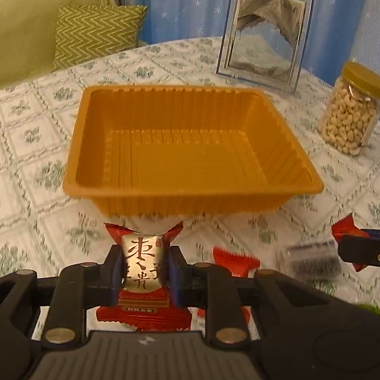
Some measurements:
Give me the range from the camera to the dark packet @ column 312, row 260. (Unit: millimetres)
283 millimetres
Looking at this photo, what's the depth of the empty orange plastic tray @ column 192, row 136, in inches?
16.9 inches
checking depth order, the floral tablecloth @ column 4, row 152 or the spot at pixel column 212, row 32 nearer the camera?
the floral tablecloth @ column 4, row 152
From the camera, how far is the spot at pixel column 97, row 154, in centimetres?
34.5 centimetres
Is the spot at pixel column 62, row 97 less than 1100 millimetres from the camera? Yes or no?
yes
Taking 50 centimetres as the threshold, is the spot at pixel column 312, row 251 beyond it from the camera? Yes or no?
no
